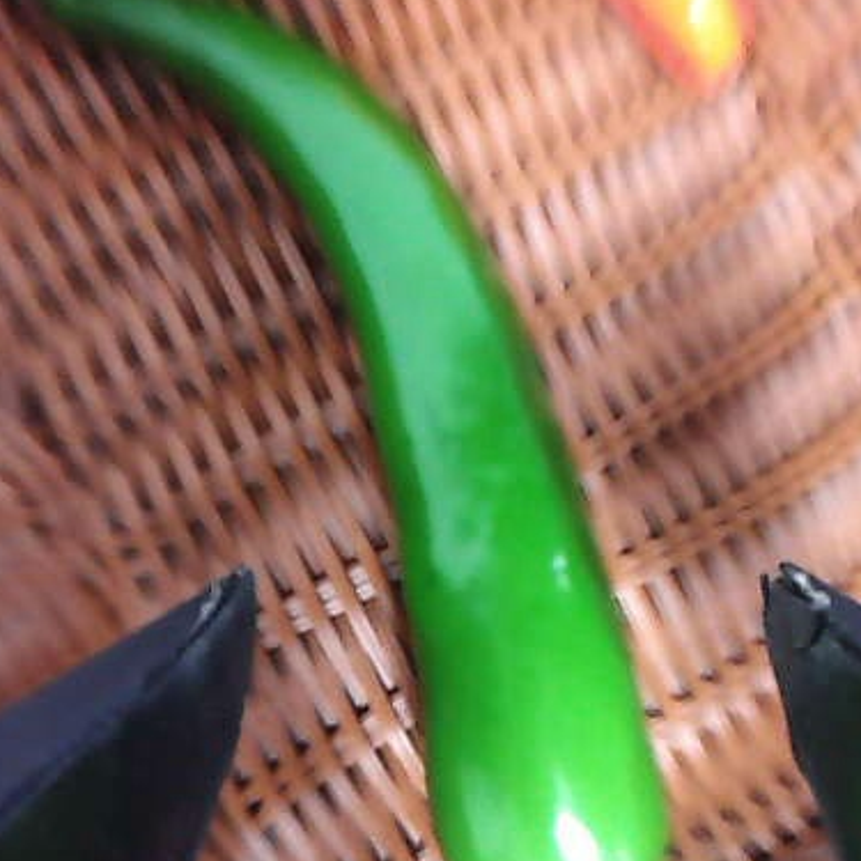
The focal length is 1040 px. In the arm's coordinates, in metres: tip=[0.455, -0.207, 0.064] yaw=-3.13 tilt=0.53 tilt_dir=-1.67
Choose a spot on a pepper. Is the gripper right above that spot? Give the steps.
Pepper: pixel (455, 462)
Going straight down, the gripper lands at: (514, 602)
Offset right in the image ≈ -0.008 m
Offset up in the image ≈ 0.018 m
Image right, in the arm's axes = (cos(yaw), sin(yaw)) = (cos(-3.13), sin(-3.13)) = (-1.000, -0.012)
Image up, in the arm's axes = (-sin(yaw), cos(yaw)) = (0.012, -1.000)
Move = offset right × image right + offset up × image up = -0.008 × (-1.000, -0.012) + 0.018 × (0.012, -1.000) = (0.008, -0.018) m
New position = tip + move = (0.455, -0.207) + (0.008, -0.018) = (0.463, -0.225) m
Length of the move = √(0.008² + (-0.018)²) = 0.01970 m
Lined up (within 0.02 m)? 0.01970 < 0.02, so yes
